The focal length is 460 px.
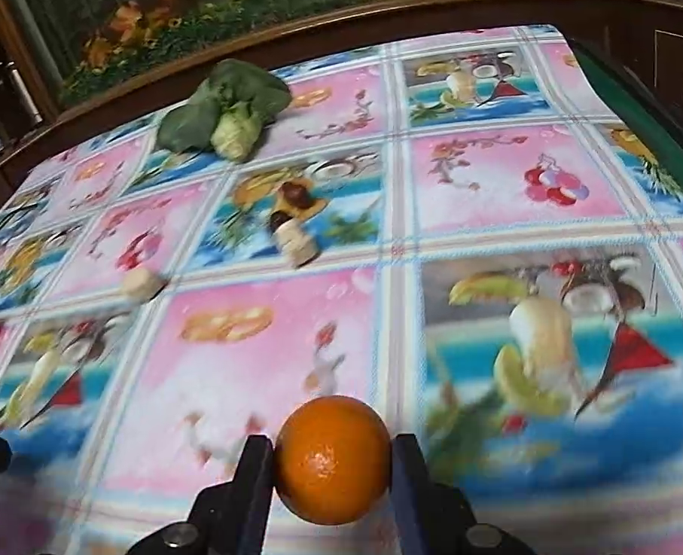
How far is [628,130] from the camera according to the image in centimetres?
29.3

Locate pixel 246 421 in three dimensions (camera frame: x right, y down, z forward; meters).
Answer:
(-0.040, 0.060, 0.185)

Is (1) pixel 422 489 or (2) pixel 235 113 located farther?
(2) pixel 235 113

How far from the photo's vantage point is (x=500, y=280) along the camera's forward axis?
0.688ft

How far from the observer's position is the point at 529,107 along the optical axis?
1.147ft

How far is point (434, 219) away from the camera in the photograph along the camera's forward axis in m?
0.258

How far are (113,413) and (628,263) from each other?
0.267 meters

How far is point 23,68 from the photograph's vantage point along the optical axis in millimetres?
1140

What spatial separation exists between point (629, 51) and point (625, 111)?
986 millimetres

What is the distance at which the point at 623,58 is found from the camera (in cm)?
99.6

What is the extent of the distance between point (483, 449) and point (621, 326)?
84 mm

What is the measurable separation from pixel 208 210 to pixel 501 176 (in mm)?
209

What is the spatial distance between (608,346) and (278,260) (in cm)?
17.9

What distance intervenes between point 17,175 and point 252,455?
162.8cm

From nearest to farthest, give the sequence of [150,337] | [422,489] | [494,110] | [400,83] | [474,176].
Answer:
[422,489] < [150,337] < [474,176] < [494,110] < [400,83]

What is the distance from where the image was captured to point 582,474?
5.18 inches

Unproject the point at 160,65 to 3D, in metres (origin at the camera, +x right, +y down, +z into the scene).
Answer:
(-0.513, -0.628, 1.176)

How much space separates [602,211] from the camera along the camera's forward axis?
22.9cm

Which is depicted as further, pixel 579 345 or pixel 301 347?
pixel 301 347

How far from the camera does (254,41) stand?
1.090m

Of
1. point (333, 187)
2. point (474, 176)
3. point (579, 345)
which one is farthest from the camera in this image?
point (333, 187)

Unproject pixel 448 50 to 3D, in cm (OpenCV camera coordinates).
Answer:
(10.8, -23.1, 42.2)

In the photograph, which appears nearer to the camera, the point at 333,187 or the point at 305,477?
the point at 305,477
